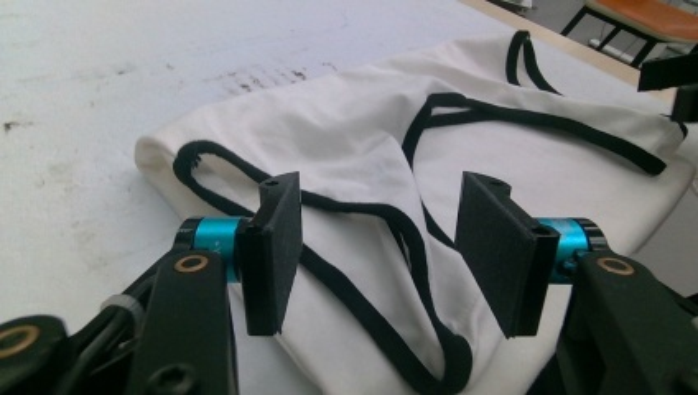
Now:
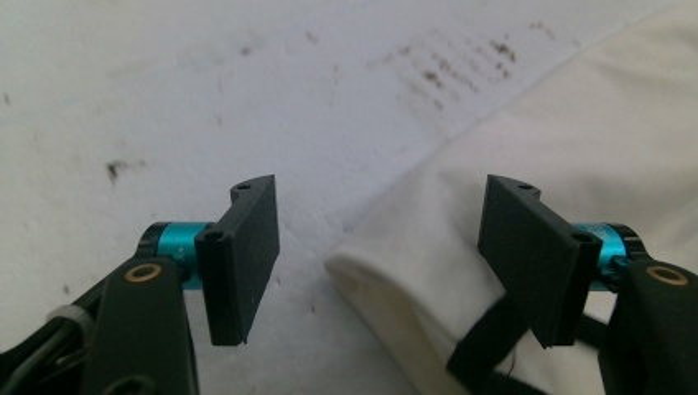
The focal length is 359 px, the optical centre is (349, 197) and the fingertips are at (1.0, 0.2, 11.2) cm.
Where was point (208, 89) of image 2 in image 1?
[89, 90]
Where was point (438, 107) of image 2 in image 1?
[244, 99]
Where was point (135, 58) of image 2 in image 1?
[40, 73]
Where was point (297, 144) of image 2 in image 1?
[143, 117]
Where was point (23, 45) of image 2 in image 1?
out of view
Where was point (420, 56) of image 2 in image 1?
[241, 77]
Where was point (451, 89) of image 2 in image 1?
[256, 92]
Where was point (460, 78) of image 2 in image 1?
[264, 87]
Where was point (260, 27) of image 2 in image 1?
[136, 61]
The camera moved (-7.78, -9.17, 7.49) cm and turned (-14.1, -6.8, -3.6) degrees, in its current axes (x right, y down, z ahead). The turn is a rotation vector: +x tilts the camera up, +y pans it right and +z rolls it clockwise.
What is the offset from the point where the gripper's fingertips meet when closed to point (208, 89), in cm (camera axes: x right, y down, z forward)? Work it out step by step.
Match in image 1: (89, 90)
Lens distortion: small
Corrected for the turn = (89, 90) rotated by (14.1, 6.8, 3.6) degrees = (135, -19)
Disparity in y = -19 - 89 = -108 px
Pixels from centre = -19 - 197 = -216 px
Depth = (focal length · move down - pixels from centre · move ahead) / disparity = (359 · (-9.17) - (-216) · 7.49) / (-108) = (-3292.03 - (-1617.84)) / (-108) = -1674.19 / (-108) = 15.5 cm
Right of the camera = (x - centre x) · depth / focal length = (208 - 349) · 15.5 / 359 = -6.1 cm
Down from the camera = (y - centre y) · depth / focal length = (89 - 197) · 15.5 / 359 = -4.7 cm
From the fingertips = (right, down, depth) - fingertips = (-6.1, -4.7, 15.5) - (1.0, 0.2, 11.2) = (-7.1, -4.9, 4.3) cm
Between the fingers? no
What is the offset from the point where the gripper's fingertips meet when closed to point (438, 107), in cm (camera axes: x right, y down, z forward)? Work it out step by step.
Match in image 1: (244, 99)
Lens distortion: small
Corrected for the turn = (244, 99) rotated by (14.1, 6.8, 3.6) degrees = (290, -6)
Disparity in x = 290 - 438 = -148 px
Pixels from centre = 290 - 349 = -59 px
Depth = (focal length · move right - pixels from centre · move ahead) / disparity = (359 · (-7.78) - (-59) · 7.49) / (-148) = (-2793.02 - (-441.91)) / (-148) = -2351.11 / (-148) = 15.9 cm
Right of the camera = (x - centre x) · depth / focal length = (438 - 349) · 15.9 / 359 = 3.9 cm
Down from the camera = (y - centre y) · depth / focal length = (107 - 197) · 15.9 / 359 = -4.0 cm
From the fingertips = (right, down, depth) - fingertips = (3.9, -4.0, 15.9) - (1.0, 0.2, 11.2) = (2.9, -4.2, 4.7) cm
Between the fingers? no
